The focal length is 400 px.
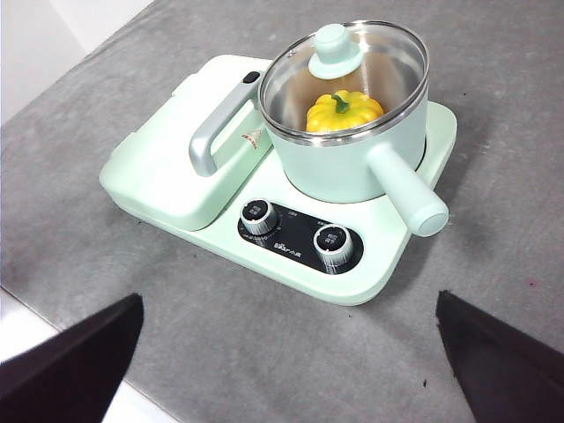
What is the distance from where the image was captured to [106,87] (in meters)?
0.775

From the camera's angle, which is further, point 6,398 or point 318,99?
point 318,99

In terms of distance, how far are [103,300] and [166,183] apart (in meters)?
0.163

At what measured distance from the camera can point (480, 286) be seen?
0.364 m

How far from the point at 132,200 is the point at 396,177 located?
11.21 inches

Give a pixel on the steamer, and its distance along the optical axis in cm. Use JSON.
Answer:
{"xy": [348, 151], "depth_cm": 32.9}

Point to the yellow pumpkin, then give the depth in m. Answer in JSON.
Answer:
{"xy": [343, 110], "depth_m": 0.392}

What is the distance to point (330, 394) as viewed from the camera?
34.0cm

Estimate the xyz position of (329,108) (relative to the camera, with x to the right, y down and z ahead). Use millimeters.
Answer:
(41, -103, 402)

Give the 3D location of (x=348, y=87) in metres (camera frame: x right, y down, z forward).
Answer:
(0.060, -0.124, 0.400)

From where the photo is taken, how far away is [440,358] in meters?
0.336

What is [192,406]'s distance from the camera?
363 mm

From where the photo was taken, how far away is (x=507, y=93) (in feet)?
1.634

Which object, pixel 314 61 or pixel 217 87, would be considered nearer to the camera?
pixel 314 61

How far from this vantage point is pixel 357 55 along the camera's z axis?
33.3 centimetres

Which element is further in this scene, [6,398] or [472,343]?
[472,343]

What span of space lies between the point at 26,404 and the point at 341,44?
31.2 centimetres

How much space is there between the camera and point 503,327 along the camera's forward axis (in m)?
0.096

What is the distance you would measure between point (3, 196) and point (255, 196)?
1.552ft
